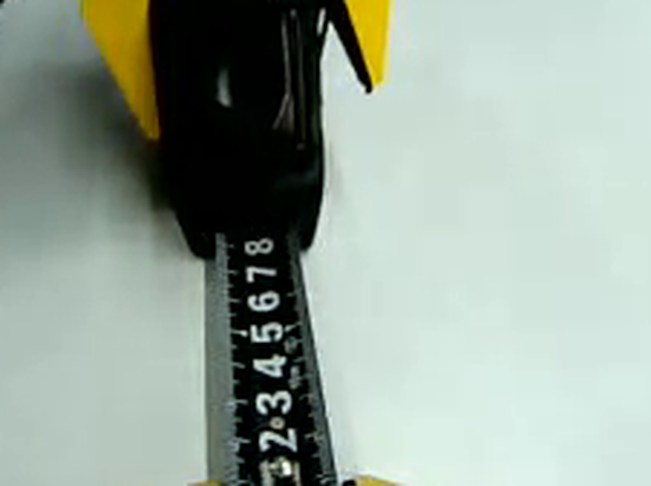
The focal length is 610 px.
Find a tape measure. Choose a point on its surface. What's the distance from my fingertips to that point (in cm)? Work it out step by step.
Where the fingertips would meet: at (304, 460), depth ≈ 12.5 cm
Tape measure: at (275, 470), depth ≈ 11.8 cm
Ahead = object depth − fingertip depth = 11.8 − 12.5 = -0.7 cm
Right of the fingertips ≈ -0.6 cm
Down from the fingertips ≈ -0.1 cm
Distance = √(ahead² + right² + down²) = √((-0.7)² + (-0.6)² + (-0.1)²) = 0.9 cm
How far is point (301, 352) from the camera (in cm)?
14.3
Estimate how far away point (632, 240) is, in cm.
18.0
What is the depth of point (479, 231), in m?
0.185
